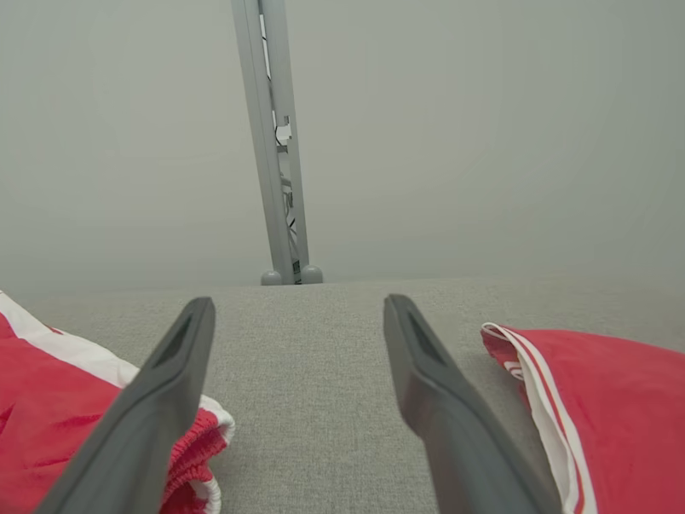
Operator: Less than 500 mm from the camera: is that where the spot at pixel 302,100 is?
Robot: Nope.
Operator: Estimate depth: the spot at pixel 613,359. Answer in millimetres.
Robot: About 272 mm.
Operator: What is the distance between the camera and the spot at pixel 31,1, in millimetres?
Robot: About 568 mm.
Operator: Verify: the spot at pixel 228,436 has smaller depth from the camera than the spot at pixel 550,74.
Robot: Yep.
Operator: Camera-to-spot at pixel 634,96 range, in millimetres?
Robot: About 649 mm.
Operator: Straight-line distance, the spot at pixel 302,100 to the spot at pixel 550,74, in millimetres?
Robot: About 359 mm.
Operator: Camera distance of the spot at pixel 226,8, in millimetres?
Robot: About 589 mm.
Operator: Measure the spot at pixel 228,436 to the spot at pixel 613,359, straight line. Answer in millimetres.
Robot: About 236 mm.
